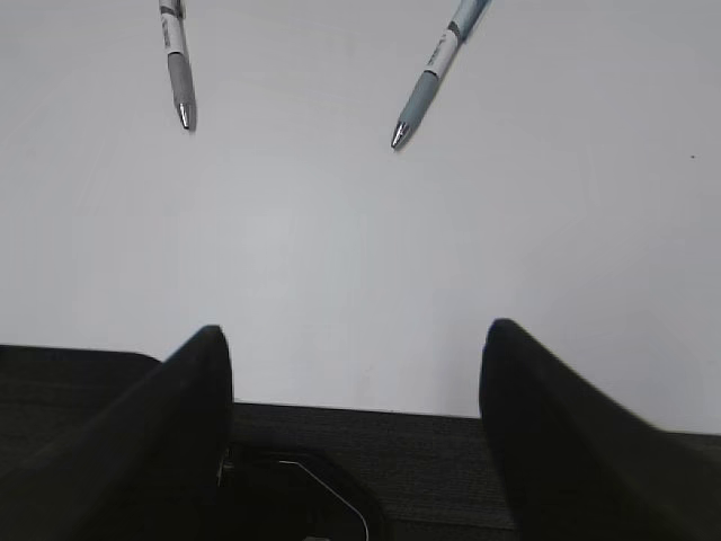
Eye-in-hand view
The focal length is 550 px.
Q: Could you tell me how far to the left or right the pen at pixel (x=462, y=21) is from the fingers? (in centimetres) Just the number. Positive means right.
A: 7.4
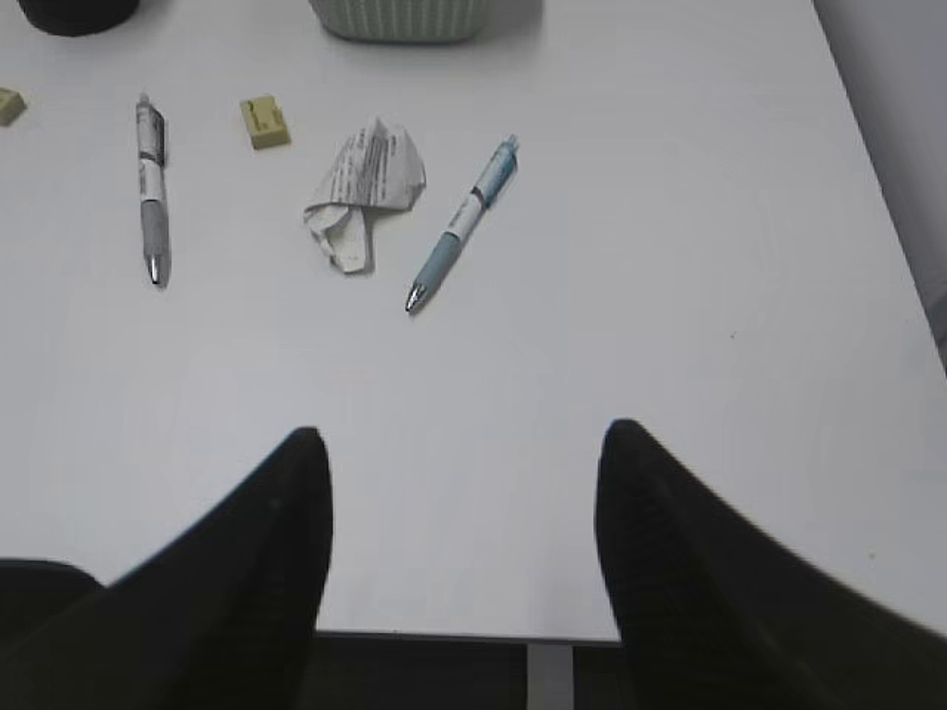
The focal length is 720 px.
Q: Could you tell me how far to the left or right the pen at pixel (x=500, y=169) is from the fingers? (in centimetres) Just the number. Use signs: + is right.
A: 2.6
